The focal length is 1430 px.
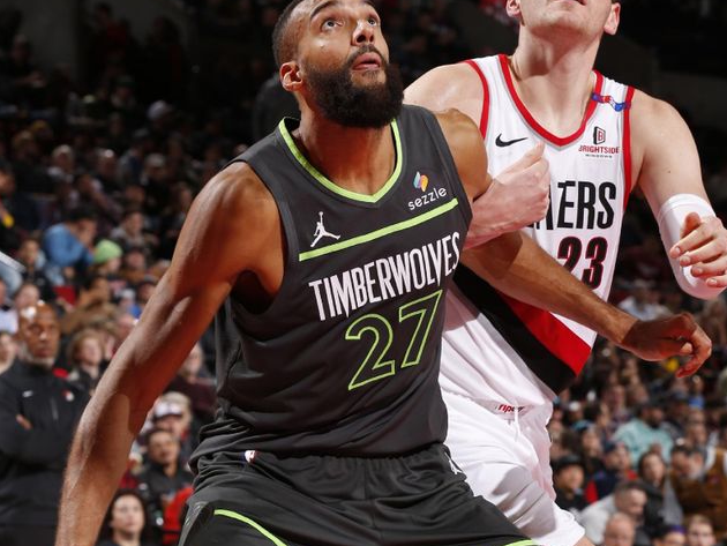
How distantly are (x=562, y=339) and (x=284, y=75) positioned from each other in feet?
4.52

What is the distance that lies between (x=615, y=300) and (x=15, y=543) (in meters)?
8.93

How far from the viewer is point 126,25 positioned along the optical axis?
16.4 meters

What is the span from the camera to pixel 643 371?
12.9 m

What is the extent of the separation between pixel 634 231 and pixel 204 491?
13682 millimetres

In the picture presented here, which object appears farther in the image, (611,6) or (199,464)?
(611,6)

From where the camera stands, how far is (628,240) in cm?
1636

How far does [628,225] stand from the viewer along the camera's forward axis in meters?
16.6

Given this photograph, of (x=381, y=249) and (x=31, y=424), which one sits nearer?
(x=381, y=249)

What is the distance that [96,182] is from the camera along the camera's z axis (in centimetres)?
1269

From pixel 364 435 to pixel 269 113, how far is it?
5.66m

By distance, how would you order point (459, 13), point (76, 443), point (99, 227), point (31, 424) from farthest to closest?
point (459, 13)
point (99, 227)
point (31, 424)
point (76, 443)

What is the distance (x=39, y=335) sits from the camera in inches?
289

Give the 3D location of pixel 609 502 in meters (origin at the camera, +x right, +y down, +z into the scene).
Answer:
(1.61, 1.50, 9.34)

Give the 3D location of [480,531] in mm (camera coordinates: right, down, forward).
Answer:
(281, 620, 3428)

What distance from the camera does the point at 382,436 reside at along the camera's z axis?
343 centimetres

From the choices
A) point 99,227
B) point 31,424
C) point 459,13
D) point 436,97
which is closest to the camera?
point 436,97

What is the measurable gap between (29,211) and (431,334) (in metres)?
9.01

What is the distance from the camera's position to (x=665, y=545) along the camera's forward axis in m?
9.09

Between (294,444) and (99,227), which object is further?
(99,227)

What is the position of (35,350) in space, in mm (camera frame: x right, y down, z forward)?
(-1696, 399, 7352)

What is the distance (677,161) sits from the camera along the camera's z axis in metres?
4.36

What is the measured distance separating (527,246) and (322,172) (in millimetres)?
801
